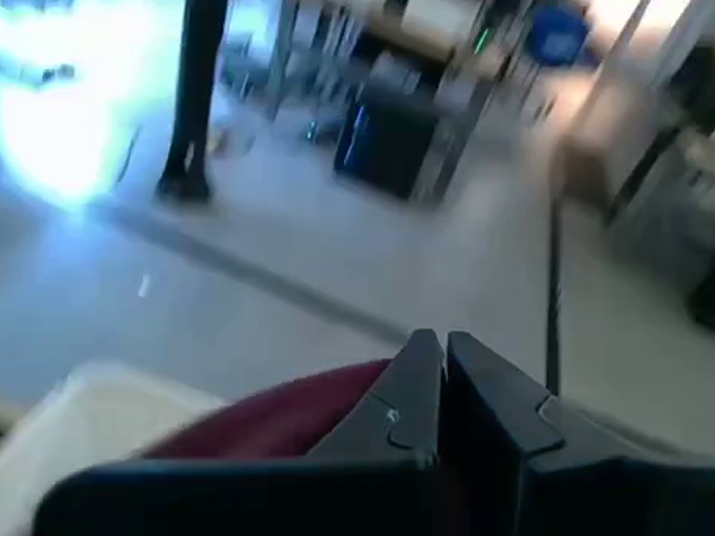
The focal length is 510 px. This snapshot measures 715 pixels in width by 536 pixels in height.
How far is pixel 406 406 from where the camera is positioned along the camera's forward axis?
2.78 inches

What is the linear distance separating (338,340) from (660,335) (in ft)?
5.877

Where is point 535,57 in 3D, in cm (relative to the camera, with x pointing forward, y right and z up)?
(326.2, 117.5, 139.2)

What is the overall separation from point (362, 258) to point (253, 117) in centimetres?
135.2

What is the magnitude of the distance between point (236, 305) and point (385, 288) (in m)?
0.658

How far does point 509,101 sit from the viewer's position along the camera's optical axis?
4.053 meters

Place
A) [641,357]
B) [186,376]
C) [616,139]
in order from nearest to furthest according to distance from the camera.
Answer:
[186,376], [641,357], [616,139]

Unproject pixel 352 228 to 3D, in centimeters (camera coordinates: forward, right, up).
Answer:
(256.9, -1.7, 19.6)

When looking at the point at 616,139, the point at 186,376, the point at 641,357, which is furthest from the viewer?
the point at 616,139

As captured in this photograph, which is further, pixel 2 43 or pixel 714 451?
pixel 2 43

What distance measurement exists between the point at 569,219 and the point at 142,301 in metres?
2.681

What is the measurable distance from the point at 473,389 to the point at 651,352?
2.808 meters

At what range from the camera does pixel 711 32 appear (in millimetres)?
2975

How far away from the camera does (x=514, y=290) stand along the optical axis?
2549mm

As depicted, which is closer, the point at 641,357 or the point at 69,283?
the point at 69,283

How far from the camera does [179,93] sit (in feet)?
6.926

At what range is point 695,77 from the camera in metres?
3.005

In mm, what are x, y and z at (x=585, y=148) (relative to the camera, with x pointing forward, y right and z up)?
(4139, 1925, 1008)

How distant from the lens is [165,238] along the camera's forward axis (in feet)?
7.050

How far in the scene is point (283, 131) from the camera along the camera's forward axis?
315.8 centimetres

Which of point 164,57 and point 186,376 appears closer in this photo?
point 186,376

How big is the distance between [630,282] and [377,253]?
1.616m

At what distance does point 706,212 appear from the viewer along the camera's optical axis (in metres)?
2.897
